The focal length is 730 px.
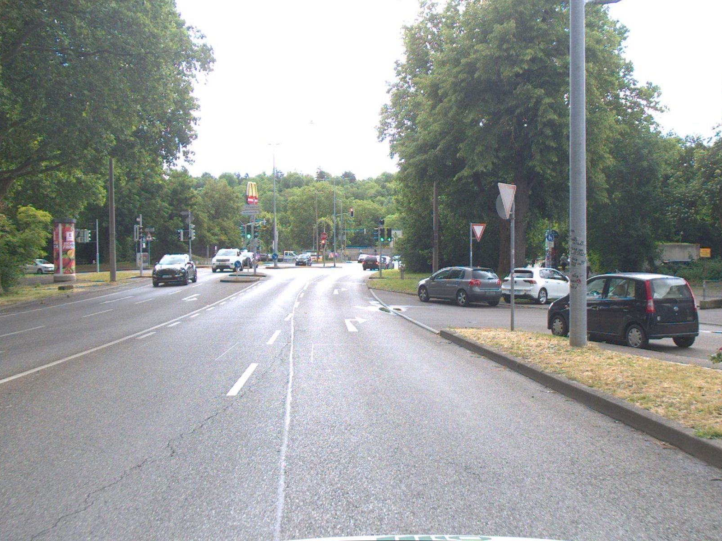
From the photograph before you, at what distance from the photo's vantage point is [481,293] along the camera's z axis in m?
27.8

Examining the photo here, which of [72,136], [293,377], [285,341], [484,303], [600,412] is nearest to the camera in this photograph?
[600,412]

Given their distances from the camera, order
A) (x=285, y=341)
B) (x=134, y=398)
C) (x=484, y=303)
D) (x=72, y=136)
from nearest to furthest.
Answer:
(x=134, y=398), (x=285, y=341), (x=484, y=303), (x=72, y=136)

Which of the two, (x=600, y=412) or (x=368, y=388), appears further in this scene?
(x=368, y=388)

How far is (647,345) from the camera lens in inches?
559

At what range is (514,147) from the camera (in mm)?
34449

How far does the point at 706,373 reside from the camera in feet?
31.5

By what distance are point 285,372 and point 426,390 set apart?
2448mm

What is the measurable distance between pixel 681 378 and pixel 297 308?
57.5 feet

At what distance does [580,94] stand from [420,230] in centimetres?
4791

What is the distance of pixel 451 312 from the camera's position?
24.8 metres

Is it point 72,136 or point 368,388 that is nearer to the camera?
point 368,388

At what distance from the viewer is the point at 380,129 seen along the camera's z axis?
2009 inches

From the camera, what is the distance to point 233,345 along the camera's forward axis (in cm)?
1465

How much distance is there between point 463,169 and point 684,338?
69.3ft

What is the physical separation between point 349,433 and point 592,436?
238 centimetres

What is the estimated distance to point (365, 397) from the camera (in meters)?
9.08

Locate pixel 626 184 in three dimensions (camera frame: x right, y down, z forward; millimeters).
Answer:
(17929, -5573, 48516)

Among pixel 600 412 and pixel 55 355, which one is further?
pixel 55 355

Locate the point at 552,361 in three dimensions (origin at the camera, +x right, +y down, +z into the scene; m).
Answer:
(2.95, 1.34, 11.10)

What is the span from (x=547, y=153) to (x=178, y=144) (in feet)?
61.6

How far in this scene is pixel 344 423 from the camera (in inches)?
296

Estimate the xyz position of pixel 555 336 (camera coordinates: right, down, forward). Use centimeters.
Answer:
(415, 134, 1537)
